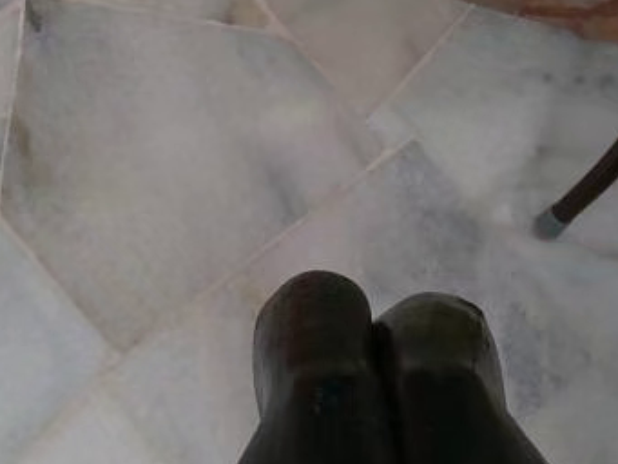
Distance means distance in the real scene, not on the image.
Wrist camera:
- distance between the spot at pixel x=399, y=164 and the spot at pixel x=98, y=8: 31.1 centimetres
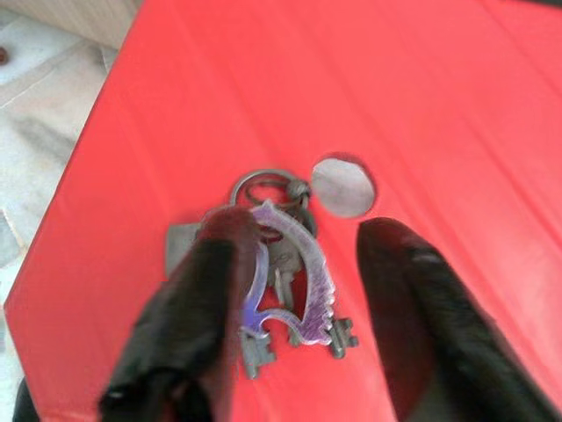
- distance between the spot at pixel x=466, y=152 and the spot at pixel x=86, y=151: 17.7 centimetres
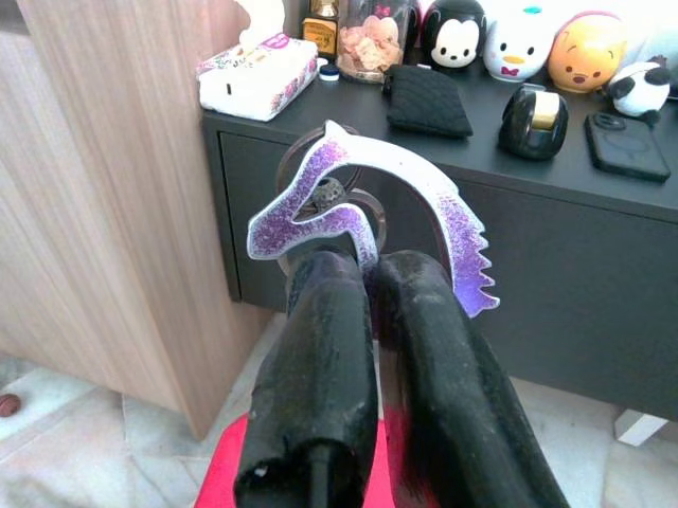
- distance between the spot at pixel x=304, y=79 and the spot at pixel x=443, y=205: 52.9 centimetres
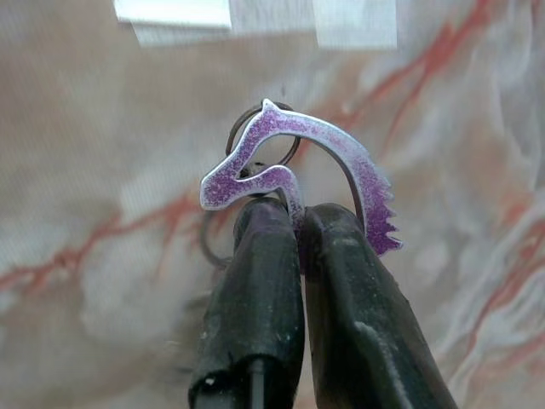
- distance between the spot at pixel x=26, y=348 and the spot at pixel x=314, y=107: 13.5 centimetres
